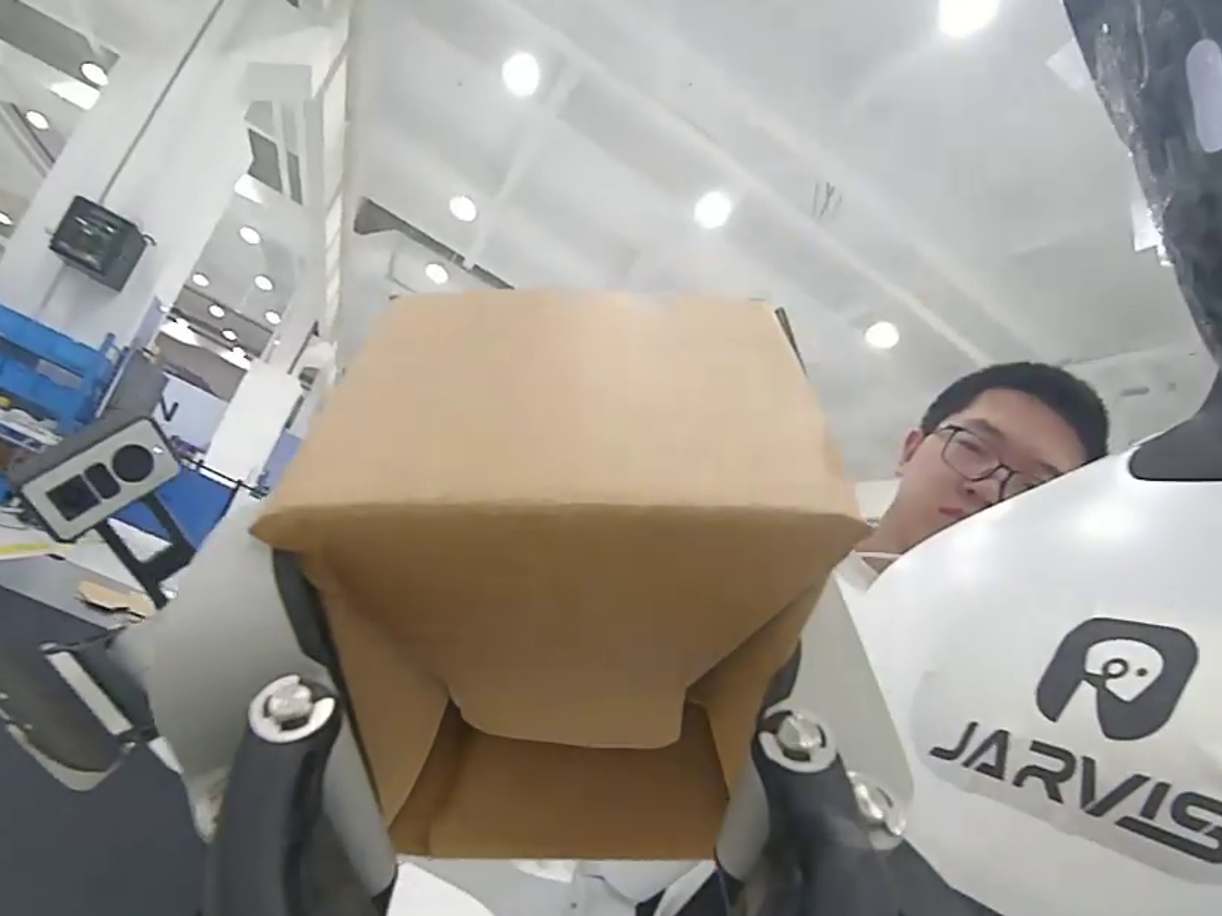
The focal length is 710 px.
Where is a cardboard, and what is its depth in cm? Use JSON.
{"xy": [564, 521], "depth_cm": 9.2}
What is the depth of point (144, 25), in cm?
509.7
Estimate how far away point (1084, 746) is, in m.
0.159
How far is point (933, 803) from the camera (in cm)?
18.8
